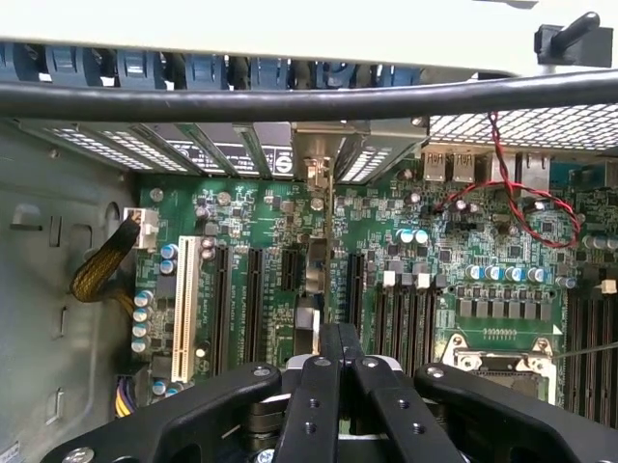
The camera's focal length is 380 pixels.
Q1. From where this photo was taken, how far away is the surface at (535, 159)? Reply in plain English.
A1. In this image, the depth of the surface at (535, 159) is roughly 21.3 centimeters.

Q2. From where this photo was taken, how far away is the surface at (589, 330)? Reply in plain English.
A2. In this image, the depth of the surface at (589, 330) is roughly 23.9 centimeters.

Q3. From where this photo was taken, how far away is the surface at (388, 262)? Reply in plain English.
A3. In this image, the depth of the surface at (388, 262) is roughly 23.6 centimeters.

Q4. From where this photo was taken, how far away is the surface at (87, 229)? Reply in plain English.
A4. In this image, the depth of the surface at (87, 229) is roughly 19.5 centimeters.

